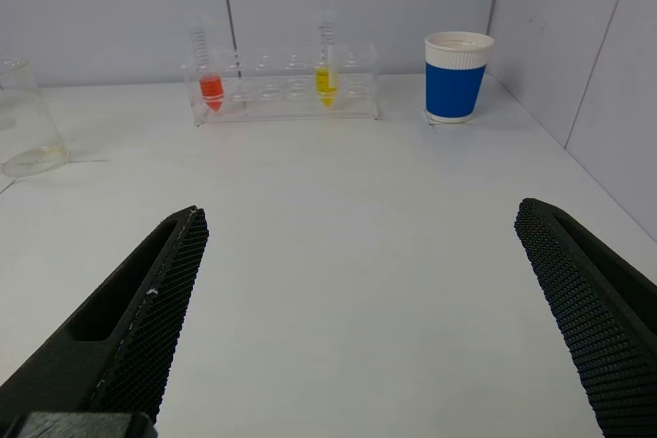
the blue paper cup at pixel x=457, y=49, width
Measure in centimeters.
6.4 cm
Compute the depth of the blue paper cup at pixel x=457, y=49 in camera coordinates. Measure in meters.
0.445 m
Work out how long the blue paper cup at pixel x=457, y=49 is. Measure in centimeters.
11.0 cm
